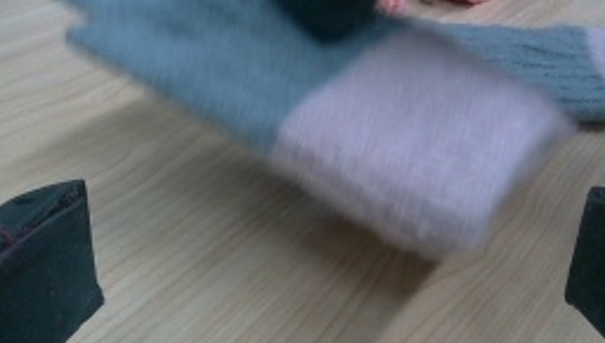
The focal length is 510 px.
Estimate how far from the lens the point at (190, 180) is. roughly 20.5 cm
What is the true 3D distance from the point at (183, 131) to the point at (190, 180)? roughly 3.8 cm
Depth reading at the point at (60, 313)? roughly 7.3 cm
